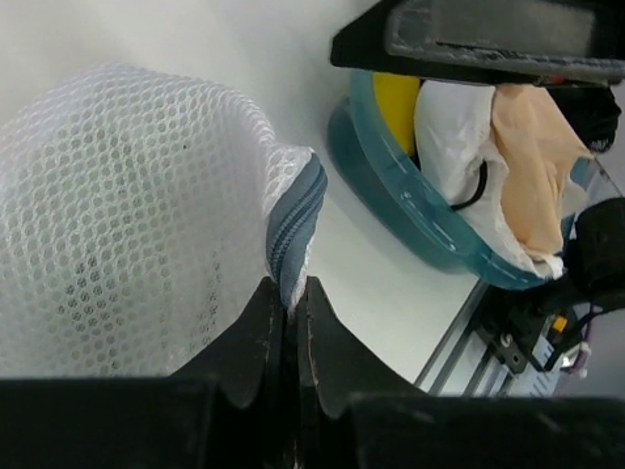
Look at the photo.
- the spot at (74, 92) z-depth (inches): 6.6
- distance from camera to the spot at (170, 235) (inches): 6.8
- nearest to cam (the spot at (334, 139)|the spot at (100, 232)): spot at (100, 232)
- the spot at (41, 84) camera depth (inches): 12.3
